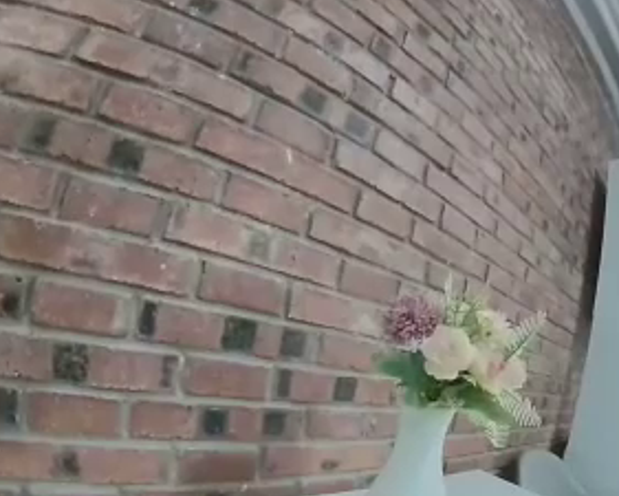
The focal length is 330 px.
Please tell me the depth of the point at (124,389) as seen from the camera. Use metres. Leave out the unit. 0.38
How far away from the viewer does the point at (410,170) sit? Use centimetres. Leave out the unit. 62
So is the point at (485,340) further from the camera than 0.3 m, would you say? No
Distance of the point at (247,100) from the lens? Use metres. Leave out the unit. 0.50
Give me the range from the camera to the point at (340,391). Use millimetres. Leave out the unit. 505
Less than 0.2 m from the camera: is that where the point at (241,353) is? No
